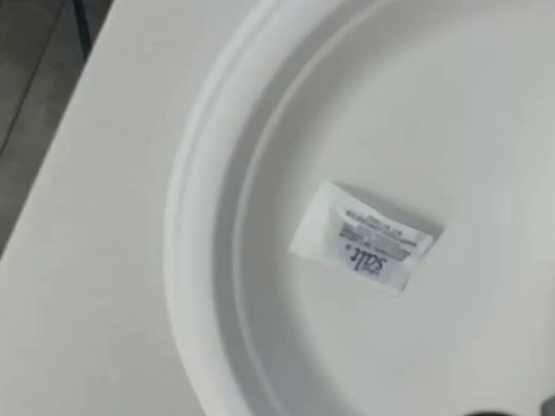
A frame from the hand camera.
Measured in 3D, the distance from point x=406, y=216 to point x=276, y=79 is 0.057 meters.
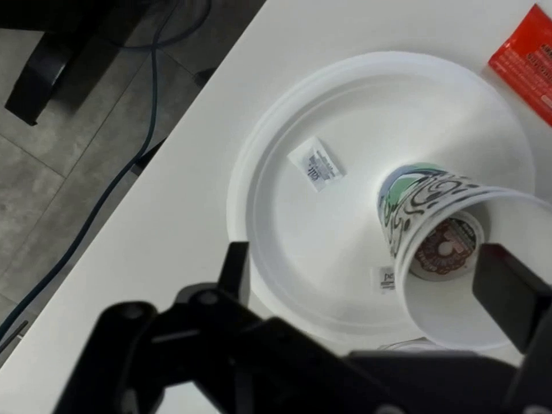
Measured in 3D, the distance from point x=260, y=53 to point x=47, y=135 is 1.116 meters.
